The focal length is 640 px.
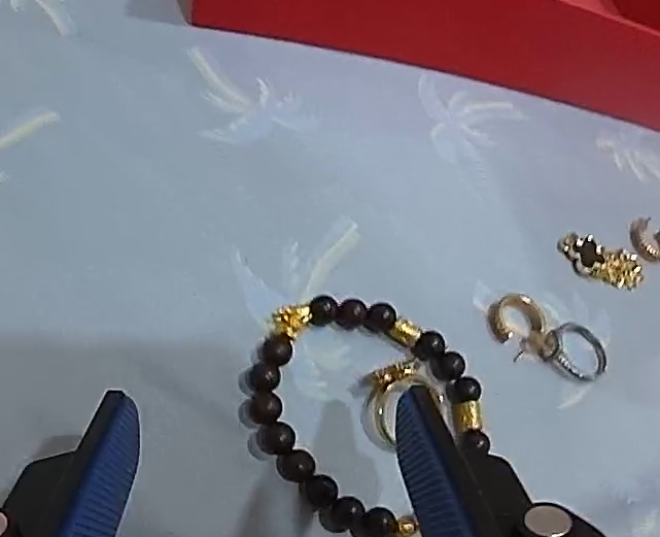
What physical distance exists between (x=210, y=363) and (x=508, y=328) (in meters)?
0.087

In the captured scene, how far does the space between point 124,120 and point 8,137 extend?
3.7 cm

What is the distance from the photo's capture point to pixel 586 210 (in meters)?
0.225

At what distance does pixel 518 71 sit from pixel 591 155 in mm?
46

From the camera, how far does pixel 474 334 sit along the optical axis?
0.181 m

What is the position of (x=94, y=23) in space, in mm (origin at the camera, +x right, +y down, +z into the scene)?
(-86, -91, 210)

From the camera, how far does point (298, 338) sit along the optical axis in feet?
0.542

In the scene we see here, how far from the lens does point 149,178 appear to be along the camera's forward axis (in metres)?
0.180

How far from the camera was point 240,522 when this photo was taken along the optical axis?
13.6 centimetres

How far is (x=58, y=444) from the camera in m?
0.133

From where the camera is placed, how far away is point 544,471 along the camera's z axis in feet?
0.532

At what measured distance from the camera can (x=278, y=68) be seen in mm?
221

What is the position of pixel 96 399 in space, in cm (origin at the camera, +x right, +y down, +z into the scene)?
(-5.5, 3.2, 14.1)

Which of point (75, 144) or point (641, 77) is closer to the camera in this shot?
point (75, 144)

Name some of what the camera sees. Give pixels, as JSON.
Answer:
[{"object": "beaded bracelet", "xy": [347, 412]}]

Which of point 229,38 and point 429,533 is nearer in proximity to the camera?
point 429,533

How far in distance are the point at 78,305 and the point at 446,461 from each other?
0.335 feet

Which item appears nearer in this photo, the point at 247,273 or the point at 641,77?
the point at 247,273
